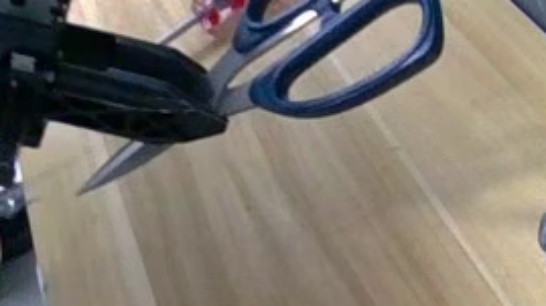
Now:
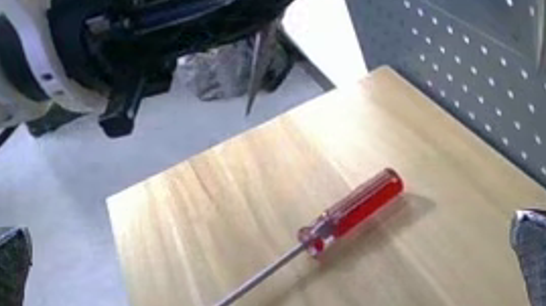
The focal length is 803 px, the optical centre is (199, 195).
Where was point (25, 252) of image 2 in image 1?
on the gripper
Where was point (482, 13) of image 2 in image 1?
out of view
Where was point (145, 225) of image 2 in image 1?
out of view
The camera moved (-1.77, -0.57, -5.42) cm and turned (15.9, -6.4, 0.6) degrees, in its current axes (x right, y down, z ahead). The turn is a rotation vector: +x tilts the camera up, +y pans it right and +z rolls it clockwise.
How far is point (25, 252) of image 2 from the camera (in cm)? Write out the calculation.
In image 1: it moves with the camera, so can't triangulate
Estimated depth ≈ 10.4 cm
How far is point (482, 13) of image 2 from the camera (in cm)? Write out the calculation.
In image 1: out of view, so can't triangulate
Estimated depth ≈ 49.2 cm
